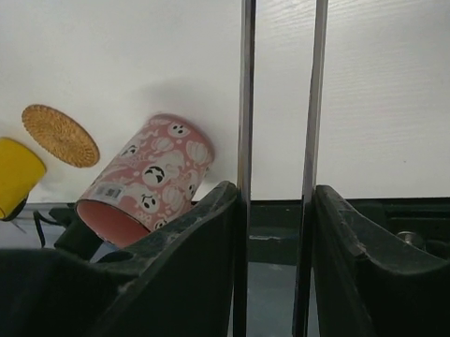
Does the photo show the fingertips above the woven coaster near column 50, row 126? No
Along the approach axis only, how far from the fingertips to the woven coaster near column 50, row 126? 231 mm
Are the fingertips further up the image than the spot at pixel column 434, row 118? No
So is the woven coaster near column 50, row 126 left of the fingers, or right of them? Left
